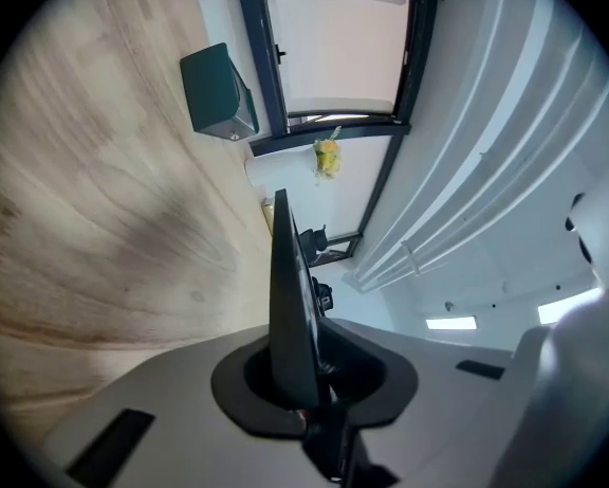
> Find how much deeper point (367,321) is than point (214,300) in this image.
3.16 metres
